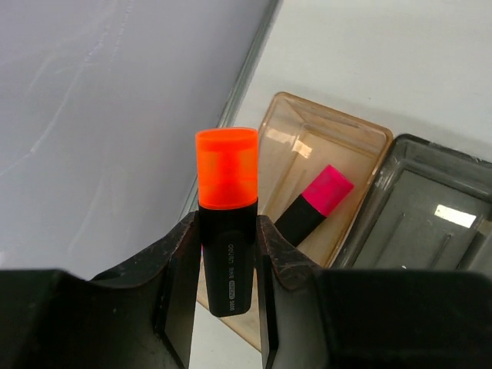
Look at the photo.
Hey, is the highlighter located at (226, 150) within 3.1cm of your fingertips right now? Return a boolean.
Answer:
false
